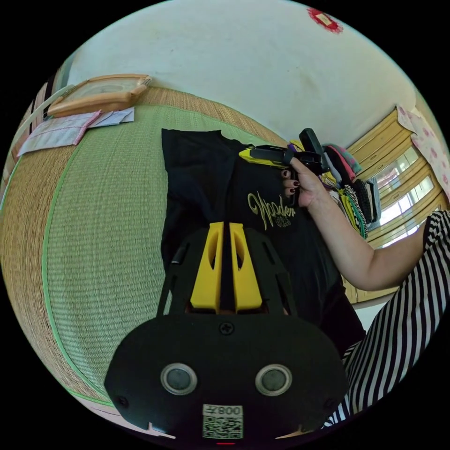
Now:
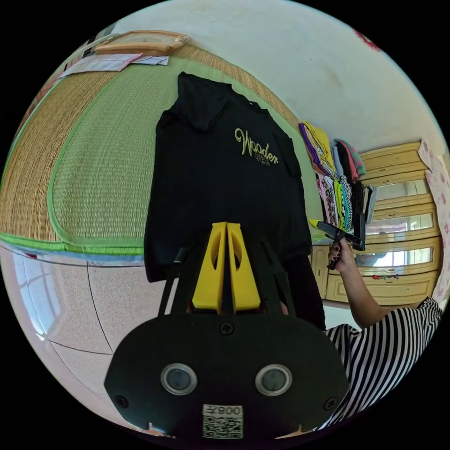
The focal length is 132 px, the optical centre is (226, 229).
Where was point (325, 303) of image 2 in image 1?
[358, 307]
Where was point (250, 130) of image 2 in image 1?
[259, 188]
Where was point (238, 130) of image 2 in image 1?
[251, 196]
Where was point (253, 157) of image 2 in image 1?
[275, 225]
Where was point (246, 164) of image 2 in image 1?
[272, 240]
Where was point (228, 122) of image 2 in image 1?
[236, 189]
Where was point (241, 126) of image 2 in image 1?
[251, 189]
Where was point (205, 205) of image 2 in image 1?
hidden
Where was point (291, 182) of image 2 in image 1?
[311, 226]
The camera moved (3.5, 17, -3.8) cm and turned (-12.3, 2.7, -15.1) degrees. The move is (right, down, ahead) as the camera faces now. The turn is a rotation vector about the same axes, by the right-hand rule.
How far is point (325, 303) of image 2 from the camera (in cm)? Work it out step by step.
Match in image 1: (358, 307)
Lens distortion: too large to triangulate
Depth: about 136.1 cm
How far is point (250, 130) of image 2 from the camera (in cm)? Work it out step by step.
Match in image 1: (259, 188)
Lens distortion: too large to triangulate
Depth: about 37.2 cm
